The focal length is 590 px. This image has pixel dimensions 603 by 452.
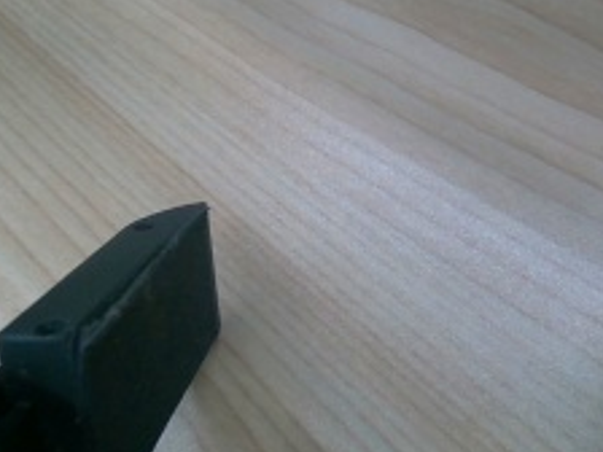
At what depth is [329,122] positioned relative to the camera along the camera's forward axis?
10.3 centimetres

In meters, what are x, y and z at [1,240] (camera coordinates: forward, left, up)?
(0.101, 0.047, -0.002)

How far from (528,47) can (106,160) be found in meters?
0.079

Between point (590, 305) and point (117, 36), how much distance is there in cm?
9.9

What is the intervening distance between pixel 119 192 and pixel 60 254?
0.013m

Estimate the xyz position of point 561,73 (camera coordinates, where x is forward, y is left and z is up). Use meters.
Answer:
(0.100, -0.048, 0.028)

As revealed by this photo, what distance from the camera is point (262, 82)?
10.9 centimetres

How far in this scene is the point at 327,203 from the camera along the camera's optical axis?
9.6 cm

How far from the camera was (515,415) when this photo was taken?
0.077 meters

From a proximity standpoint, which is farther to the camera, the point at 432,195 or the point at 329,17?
the point at 329,17

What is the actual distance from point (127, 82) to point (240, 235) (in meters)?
0.040

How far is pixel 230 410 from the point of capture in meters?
0.084

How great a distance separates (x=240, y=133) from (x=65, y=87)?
35 mm

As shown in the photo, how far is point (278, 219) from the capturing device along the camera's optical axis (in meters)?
0.096

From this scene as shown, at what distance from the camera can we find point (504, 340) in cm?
8.1

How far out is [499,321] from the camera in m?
0.082

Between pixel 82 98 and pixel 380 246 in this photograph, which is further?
pixel 82 98

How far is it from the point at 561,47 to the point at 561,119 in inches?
0.69

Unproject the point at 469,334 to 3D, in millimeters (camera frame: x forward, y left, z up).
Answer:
(82, -24, -16)

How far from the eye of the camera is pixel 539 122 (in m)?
0.096

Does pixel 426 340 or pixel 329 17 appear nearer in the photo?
pixel 426 340
